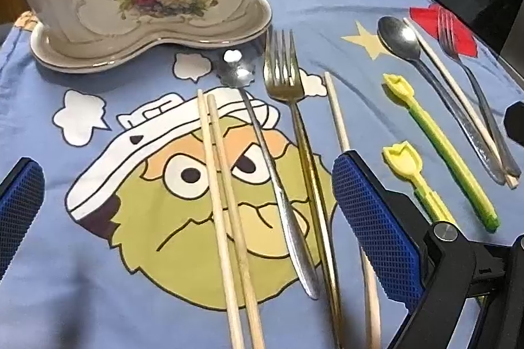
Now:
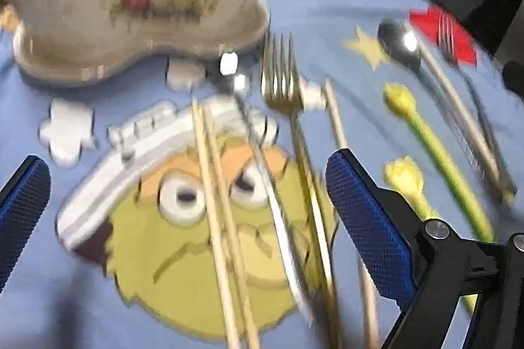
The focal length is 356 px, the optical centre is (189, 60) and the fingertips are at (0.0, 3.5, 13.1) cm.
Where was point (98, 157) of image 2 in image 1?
[109, 140]
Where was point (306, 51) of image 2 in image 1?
[307, 45]
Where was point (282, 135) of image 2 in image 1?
[283, 121]
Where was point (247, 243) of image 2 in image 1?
[248, 220]
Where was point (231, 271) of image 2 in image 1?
[232, 246]
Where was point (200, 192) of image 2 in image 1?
[204, 173]
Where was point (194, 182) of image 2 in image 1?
[198, 164]
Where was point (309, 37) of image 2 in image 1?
[310, 32]
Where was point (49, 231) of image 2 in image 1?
[59, 207]
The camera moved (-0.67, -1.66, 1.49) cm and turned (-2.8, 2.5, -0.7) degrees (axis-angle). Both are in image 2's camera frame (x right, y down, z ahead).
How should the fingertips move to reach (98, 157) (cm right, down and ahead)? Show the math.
Same point in image 1: (109, 140)
Lens distortion: small
With the camera's turn undone = (109, 140) rotated by (2.8, -2.5, 0.7) degrees = (92, 122)
Parallax in y = 122 - 157 = -35 px
Pixels from centre = 122 - 60 = 62 px
Depth = (focal length * move down - pixels from centre * move ahead) / parallax = (356 * (-1.66) - 62 * 1.49) / (-35) = (-590.96 - 92.38) / (-35) = -683.34 / (-35) = 19.5 cm
Right of the camera ~ -5.2 cm
Down from the camera ~ 5.6 cm
Offset = (right, down, depth) - fingertips = (-5.2, 5.6, 19.5) - (0.0, 3.5, 13.1) = (-5.2, 2.1, 6.4) cm
Between the fingers? no
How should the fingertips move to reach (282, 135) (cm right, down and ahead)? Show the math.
Same point in image 1: (283, 121)
Lens distortion: small
With the camera's turn undone = (283, 121) rotated by (2.8, -2.5, 0.7) degrees = (265, 104)
Parallax in y = 104 - 135 = -31 px
Pixels from centre = 104 - 60 = 44 px
Depth = (focal length * move down - pixels from centre * move ahead) / parallax = (356 * (-1.66) - 44 * 1.49) / (-31) = (-590.96 - 65.56) / (-31) = -656.52 / (-31) = 21.2 cm
Right of the camera ~ 5.8 cm
Down from the camera ~ 4.7 cm
Offset = (right, down, depth) - fingertips = (5.8, 4.7, 21.2) - (0.0, 3.5, 13.1) = (5.8, 1.2, 8.1) cm
Between the fingers? no
